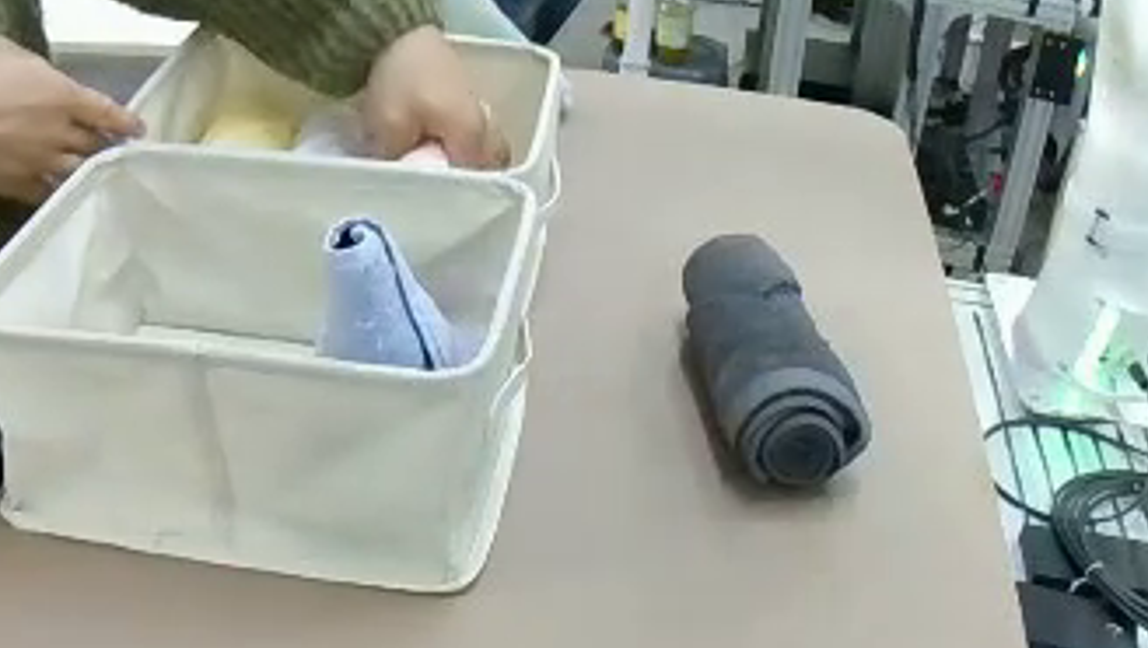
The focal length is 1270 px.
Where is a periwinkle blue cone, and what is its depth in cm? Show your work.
Pixel: (383, 295)
Opposite edges: (388, 229), (388, 366)
Span in pixels = 366 − 229 = 137 px
Physical span ≈ 6.5 cm
Depth = focal length × physical span / span in pixels = 1270 × 6.5 / 137 = 60.3 cm
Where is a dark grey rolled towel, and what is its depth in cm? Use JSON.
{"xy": [775, 359], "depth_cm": 72.1}
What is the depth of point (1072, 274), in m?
1.049
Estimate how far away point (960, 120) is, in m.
2.996
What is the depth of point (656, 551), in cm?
69.9
